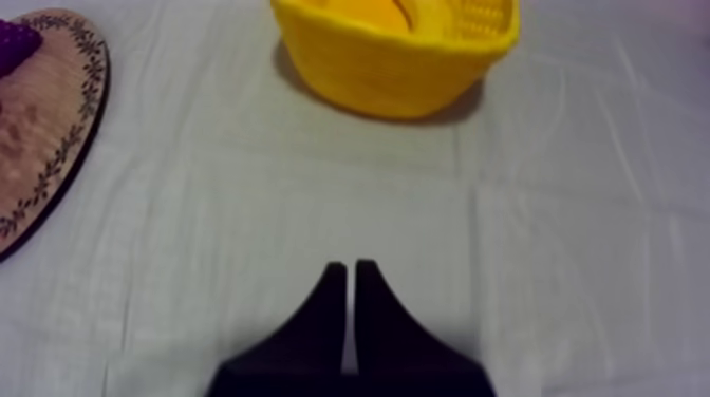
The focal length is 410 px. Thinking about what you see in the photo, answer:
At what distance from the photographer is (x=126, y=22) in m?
0.335

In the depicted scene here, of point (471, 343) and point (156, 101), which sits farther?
point (156, 101)

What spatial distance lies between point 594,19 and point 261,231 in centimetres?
47.5

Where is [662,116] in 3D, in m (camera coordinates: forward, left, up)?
(0.380, -0.344, 0.097)

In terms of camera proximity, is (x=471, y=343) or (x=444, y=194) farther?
(x=444, y=194)

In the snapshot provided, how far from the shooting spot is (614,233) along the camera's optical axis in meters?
0.305

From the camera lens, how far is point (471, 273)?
0.904 ft

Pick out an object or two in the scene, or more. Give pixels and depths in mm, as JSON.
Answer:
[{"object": "basket", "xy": [391, 74], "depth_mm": 253}]

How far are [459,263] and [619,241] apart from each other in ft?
0.509

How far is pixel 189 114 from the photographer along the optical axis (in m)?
0.300

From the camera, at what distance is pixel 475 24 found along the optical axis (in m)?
0.302

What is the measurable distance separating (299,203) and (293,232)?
0.073 feet

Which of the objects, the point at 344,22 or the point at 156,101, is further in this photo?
the point at 156,101

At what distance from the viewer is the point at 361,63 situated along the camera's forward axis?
0.821ft

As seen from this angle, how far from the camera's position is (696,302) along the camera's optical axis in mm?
288

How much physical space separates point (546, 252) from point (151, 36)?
39.6 centimetres

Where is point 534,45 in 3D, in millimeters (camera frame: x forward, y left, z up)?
(386, -177, 163)

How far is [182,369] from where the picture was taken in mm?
225
